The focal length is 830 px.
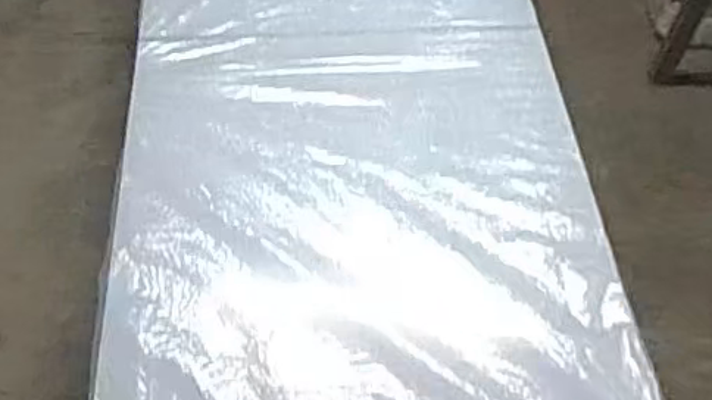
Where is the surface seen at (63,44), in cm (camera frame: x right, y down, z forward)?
(-76.5, -40.6, 207.5)

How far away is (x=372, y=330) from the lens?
1.267 meters

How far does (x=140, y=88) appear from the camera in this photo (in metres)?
1.513

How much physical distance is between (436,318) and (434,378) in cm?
11.0

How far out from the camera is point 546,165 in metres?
1.459

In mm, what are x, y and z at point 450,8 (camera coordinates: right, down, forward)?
(188, -390, 1710)

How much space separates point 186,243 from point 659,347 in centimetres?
102.3

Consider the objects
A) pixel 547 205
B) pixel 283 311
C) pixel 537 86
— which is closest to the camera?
pixel 283 311

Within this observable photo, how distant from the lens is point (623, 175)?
1907 millimetres

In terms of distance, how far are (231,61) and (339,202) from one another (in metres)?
0.399

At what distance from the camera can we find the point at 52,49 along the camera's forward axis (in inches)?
81.31

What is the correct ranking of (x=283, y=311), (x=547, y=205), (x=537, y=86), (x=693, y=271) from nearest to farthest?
(x=283, y=311) → (x=547, y=205) → (x=537, y=86) → (x=693, y=271)

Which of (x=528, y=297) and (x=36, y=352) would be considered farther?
(x=36, y=352)

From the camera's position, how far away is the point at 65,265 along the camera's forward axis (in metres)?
1.639

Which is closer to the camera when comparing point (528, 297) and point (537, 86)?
point (528, 297)

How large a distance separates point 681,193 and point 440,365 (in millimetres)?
866

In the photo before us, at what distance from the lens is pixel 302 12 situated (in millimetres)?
1674

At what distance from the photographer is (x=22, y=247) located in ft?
5.504

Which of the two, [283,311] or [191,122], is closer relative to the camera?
[283,311]

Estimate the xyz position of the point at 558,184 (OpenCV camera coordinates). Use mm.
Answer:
(325, -28, 1437)

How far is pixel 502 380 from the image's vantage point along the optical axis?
4.050 feet

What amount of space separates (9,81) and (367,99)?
1.029m

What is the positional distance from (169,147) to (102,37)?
820 millimetres
